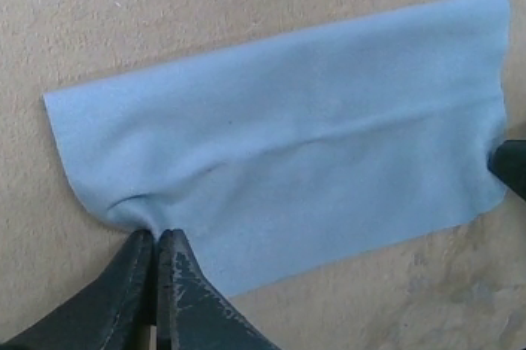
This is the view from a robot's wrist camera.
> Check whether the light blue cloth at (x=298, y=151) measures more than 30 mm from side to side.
Yes.
